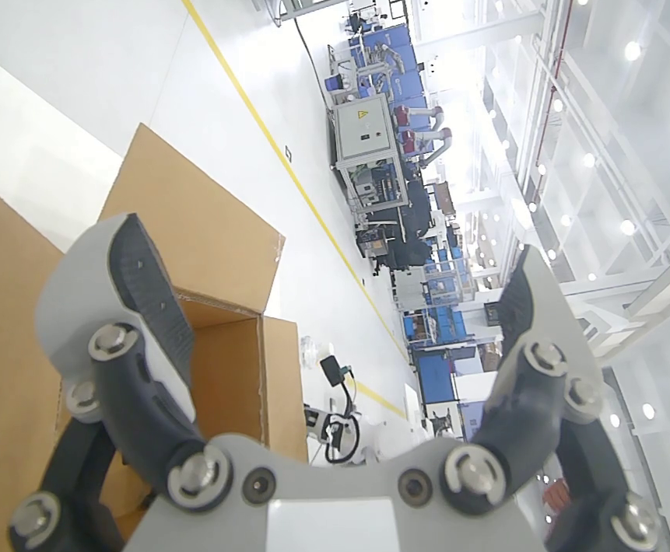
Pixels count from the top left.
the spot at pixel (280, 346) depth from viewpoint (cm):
58
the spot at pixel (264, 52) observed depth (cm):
297
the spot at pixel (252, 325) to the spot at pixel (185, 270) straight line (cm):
18
